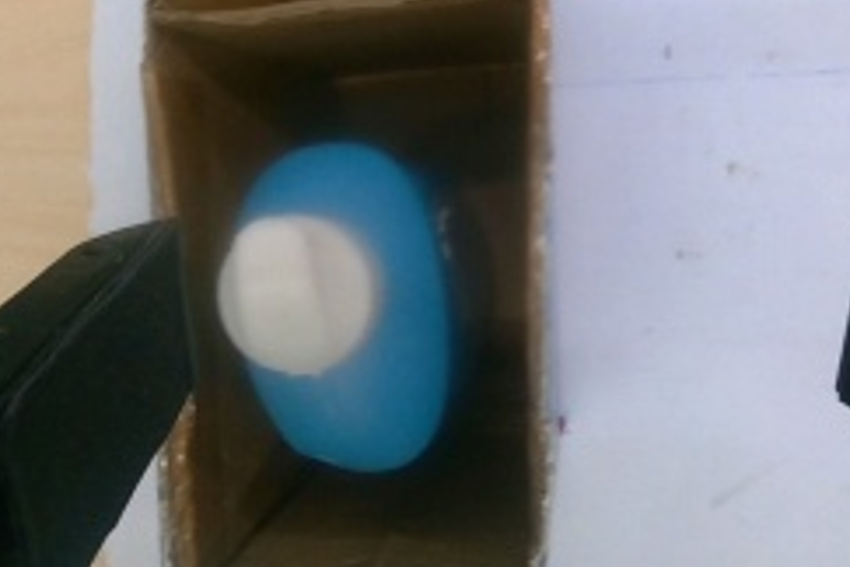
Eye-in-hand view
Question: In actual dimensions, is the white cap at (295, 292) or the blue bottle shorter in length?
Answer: The white cap.

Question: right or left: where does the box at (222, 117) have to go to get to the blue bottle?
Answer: Right.

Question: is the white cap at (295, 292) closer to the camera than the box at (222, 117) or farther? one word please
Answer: Closer.

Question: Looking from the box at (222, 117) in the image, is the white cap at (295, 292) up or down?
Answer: Down.

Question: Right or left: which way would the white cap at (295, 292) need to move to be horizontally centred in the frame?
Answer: Right.

